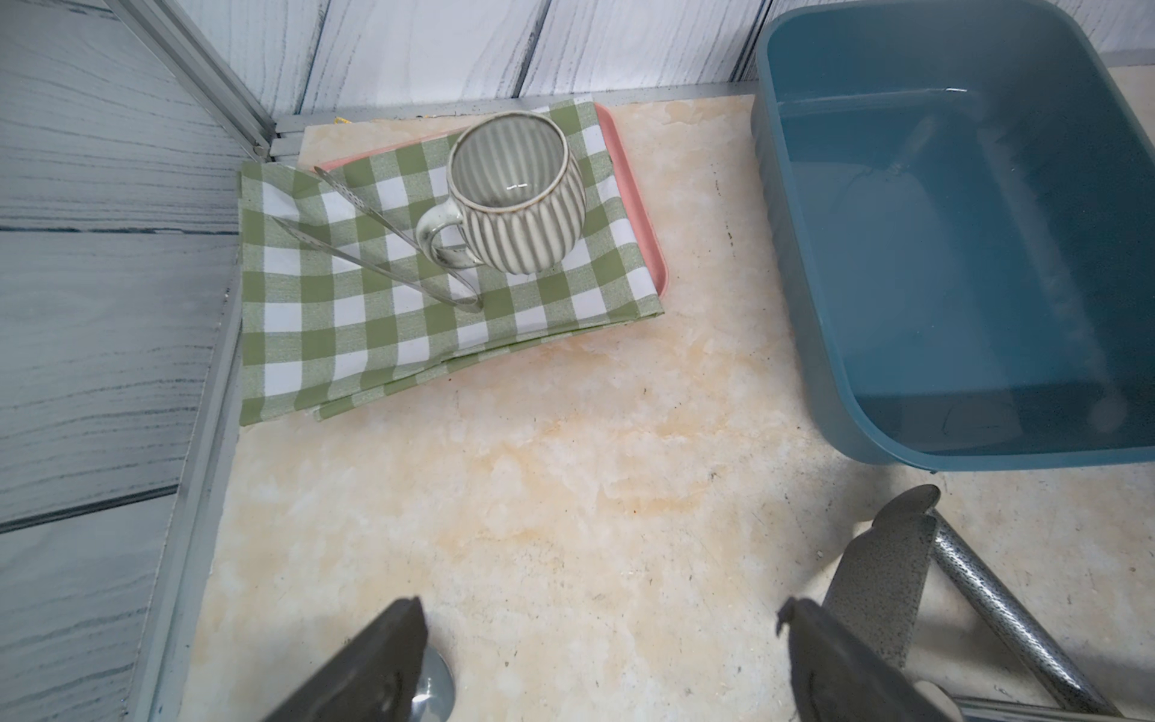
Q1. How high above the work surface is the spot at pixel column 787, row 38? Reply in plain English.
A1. Relative to the work surface, the height of the spot at pixel column 787, row 38 is 6.2 cm.

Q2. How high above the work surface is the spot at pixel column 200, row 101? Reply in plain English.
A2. Measured up from the work surface, the spot at pixel column 200, row 101 is at 2.8 cm.

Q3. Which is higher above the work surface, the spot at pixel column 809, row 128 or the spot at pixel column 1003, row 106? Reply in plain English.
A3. Of the spot at pixel column 809, row 128 and the spot at pixel column 1003, row 106, the spot at pixel column 1003, row 106 is higher.

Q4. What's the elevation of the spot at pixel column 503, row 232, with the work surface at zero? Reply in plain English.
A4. Relative to the work surface, the height of the spot at pixel column 503, row 232 is 6.6 cm.

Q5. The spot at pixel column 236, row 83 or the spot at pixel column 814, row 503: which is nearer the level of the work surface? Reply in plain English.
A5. The one that's lower is the spot at pixel column 814, row 503.

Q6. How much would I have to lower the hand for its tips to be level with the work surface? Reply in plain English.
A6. The fingertips are 18.8 cm off the work surface.

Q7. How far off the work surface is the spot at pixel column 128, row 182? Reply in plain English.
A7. The spot at pixel column 128, row 182 is 4.6 cm above the work surface.

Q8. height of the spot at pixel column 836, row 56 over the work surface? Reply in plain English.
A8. The spot at pixel column 836, row 56 is 4.3 cm above the work surface.

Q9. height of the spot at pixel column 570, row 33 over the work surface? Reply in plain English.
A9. Measured up from the work surface, the spot at pixel column 570, row 33 is at 3.7 cm.

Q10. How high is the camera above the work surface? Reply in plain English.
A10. The lens's height over the work surface is 29.4 cm.

